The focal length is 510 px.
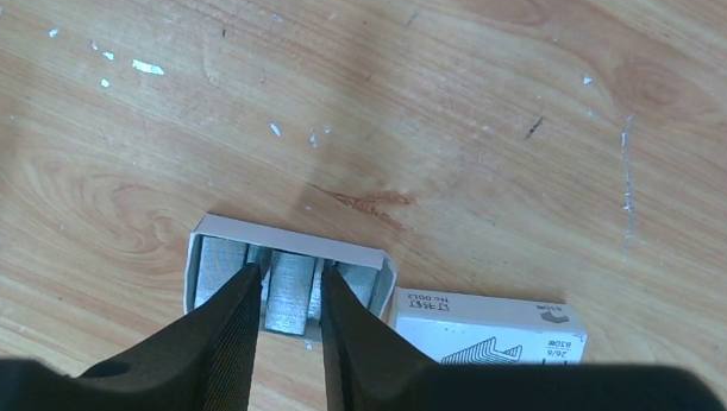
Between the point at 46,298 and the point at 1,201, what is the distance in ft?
0.12

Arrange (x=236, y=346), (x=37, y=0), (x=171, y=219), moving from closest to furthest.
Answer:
(x=236, y=346)
(x=37, y=0)
(x=171, y=219)

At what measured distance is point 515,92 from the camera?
13.9cm

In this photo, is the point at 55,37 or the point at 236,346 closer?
the point at 236,346

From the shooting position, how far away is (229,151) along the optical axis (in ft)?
0.47

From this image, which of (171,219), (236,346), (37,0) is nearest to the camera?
(236,346)

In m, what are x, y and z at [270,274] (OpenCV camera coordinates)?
(-0.028, 0.021, 0.149)

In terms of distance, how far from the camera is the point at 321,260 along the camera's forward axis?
14.8cm

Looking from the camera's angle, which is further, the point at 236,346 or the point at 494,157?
the point at 494,157

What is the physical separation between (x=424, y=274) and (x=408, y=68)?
0.06 metres

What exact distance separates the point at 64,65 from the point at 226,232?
0.06 meters

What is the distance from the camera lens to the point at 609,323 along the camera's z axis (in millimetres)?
170

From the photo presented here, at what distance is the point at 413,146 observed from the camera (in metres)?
0.14

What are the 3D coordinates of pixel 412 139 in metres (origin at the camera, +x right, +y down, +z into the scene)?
(0.013, -0.018, 0.144)

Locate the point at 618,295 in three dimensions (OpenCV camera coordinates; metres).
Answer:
(0.078, 0.028, 0.166)

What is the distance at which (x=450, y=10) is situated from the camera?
131 mm

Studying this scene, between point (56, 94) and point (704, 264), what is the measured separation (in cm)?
19.5

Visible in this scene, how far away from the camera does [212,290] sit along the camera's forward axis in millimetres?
148

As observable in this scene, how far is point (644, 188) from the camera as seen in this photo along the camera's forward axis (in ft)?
0.50

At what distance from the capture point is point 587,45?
13.5 centimetres

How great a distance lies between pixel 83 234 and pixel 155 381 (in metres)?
0.11

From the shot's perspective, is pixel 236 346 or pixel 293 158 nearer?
pixel 236 346
